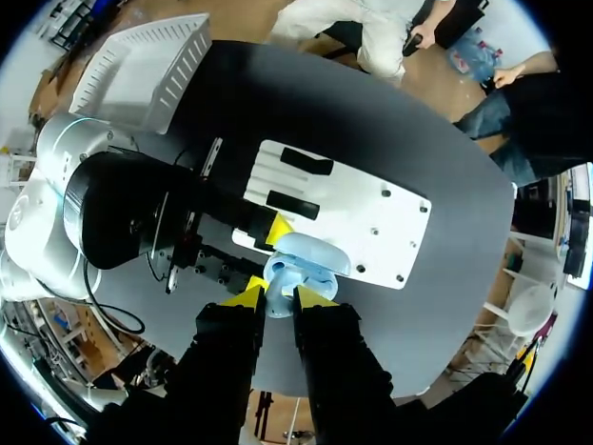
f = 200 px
[request] What's the depth of point (131,236) in this frame? Answer in meters. Use a full sentence.
[reply] Seen from the camera, point (131,236) lies at a depth of 0.092 meters.
[request] Quick check: how far is point (326,233) from point (134,113)? Answer in meters. Use a full sentence.
[reply] The Euclidean distance from point (326,233) to point (134,113) measures 0.431 meters.
[request] Point (326,233) is less than 0.6 meters from camera, true?
[reply] yes
[request] Not the pixel distance, the real one: how far is point (413,295) from point (416,317)? Answer in meters. Use a full sentence.
[reply] Point (413,295) and point (416,317) sit about 0.061 meters from each other.
[request] What's the distance from my viewpoint to point (288,327)? Answer in meters. Use a full sentence.
[reply] The depth at point (288,327) is 0.314 meters.
